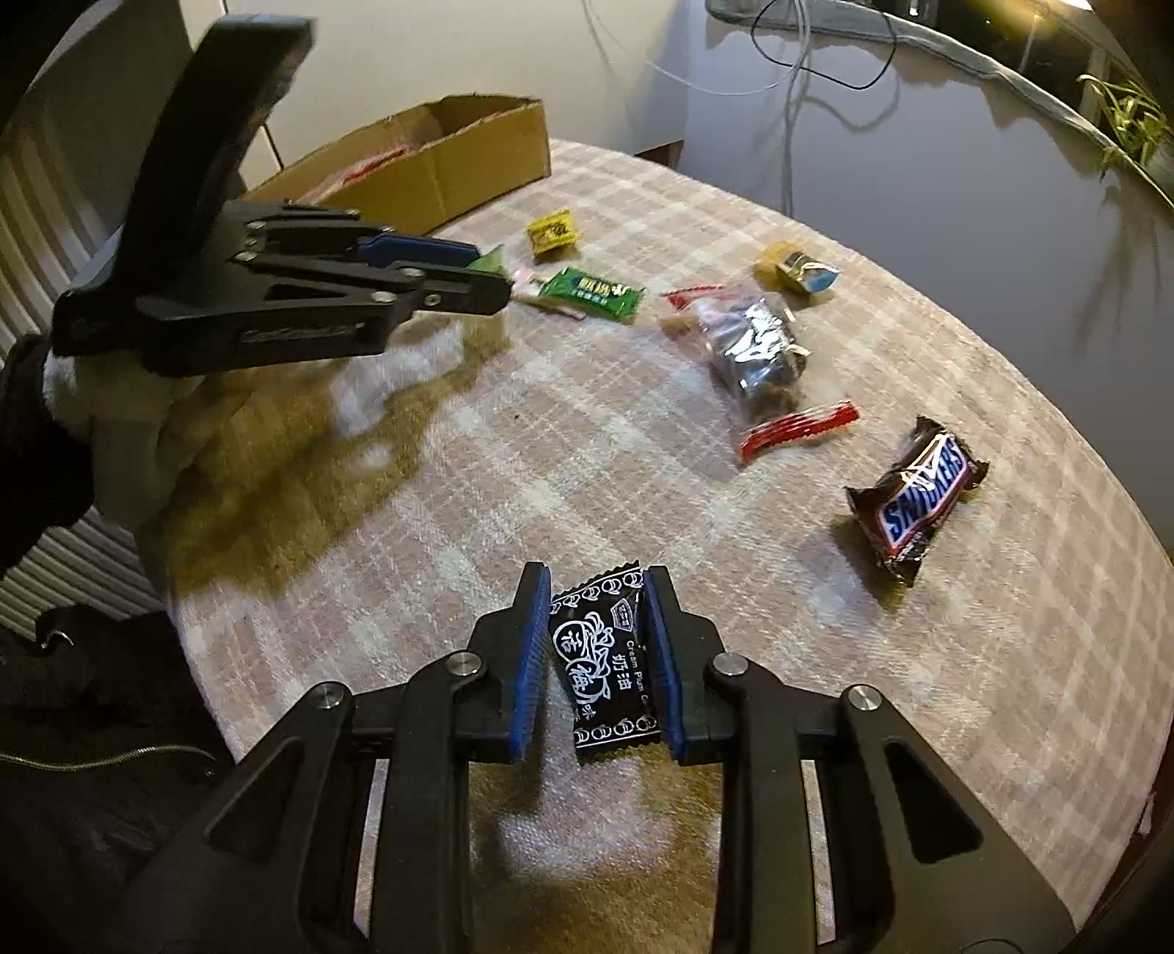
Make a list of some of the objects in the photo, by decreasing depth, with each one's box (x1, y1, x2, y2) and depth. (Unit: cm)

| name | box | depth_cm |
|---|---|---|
| brown cardboard box | [244, 94, 550, 234] | 23.2 |
| yellow candy packet | [528, 209, 580, 258] | 23.1 |
| green candy packet | [541, 268, 644, 324] | 20.0 |
| yellow candy packet | [754, 241, 840, 295] | 19.2 |
| clear plastic snack packet | [664, 288, 860, 462] | 15.2 |

